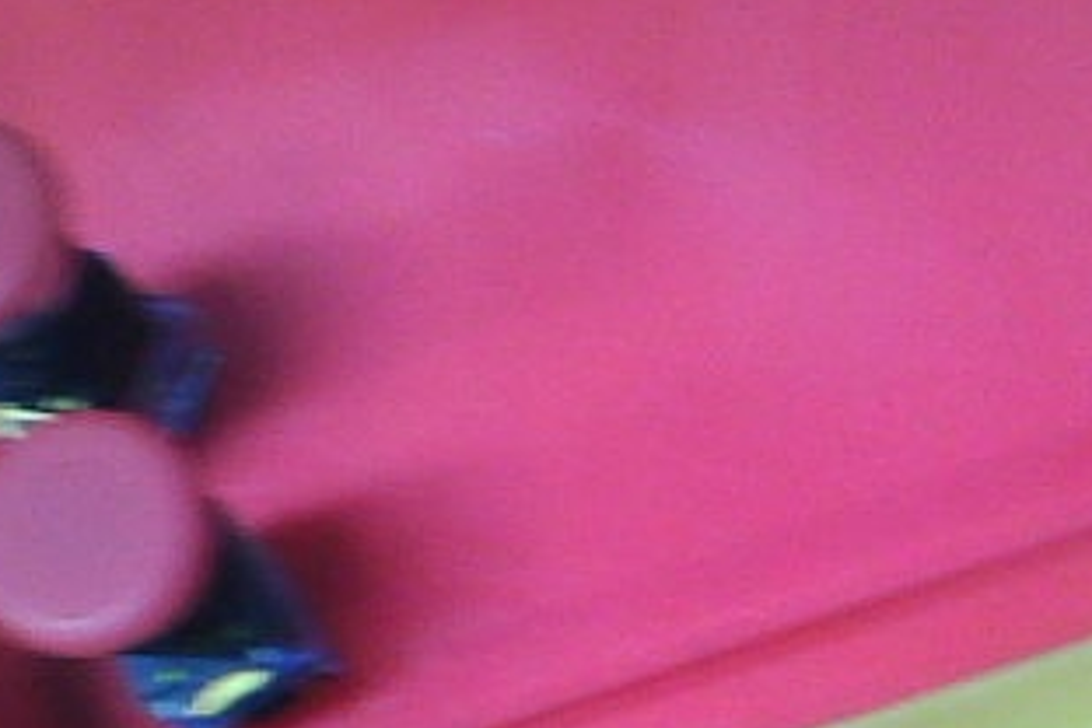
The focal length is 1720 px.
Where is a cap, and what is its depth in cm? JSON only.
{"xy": [85, 533], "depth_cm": 25.5}
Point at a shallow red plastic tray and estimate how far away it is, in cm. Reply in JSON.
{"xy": [799, 271], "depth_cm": 33.6}
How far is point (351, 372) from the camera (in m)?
0.342
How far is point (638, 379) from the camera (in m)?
0.335
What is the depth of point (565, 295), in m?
0.341
